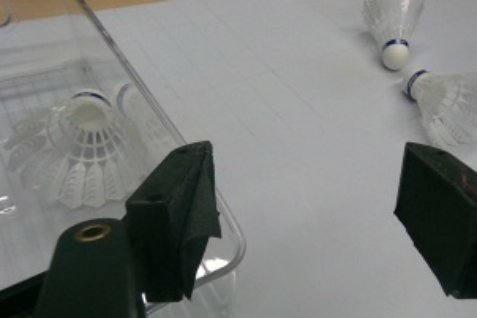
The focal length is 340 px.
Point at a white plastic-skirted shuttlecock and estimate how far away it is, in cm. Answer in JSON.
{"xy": [78, 155], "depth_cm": 21.2}
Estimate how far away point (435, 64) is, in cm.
37.5
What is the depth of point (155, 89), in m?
0.275
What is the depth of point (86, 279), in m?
0.060
